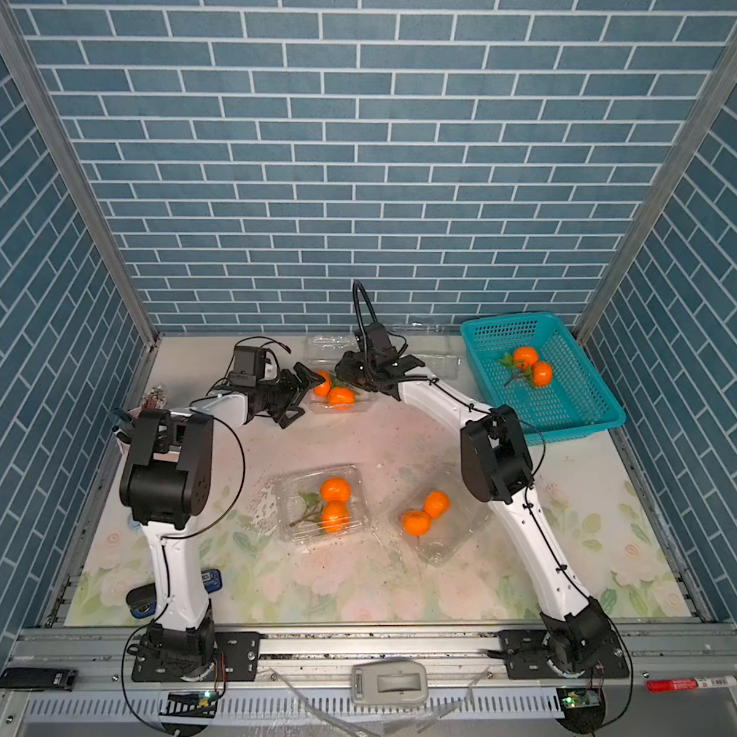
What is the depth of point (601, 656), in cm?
75.1
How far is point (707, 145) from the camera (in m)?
0.852
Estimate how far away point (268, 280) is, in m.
1.133
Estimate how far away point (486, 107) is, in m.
0.828
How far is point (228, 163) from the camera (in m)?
0.908
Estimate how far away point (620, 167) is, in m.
0.930
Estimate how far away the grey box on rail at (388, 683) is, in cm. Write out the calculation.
Endpoints: (350, 683), (427, 683)
True span ≈ 11.7 cm
Span in the image = 427 - 350 = 77 px
Focal length ≈ 450 px
Distance from the camera = focal length · true span / span in the image = 450 · 11.7 / 77 = 68.4 cm
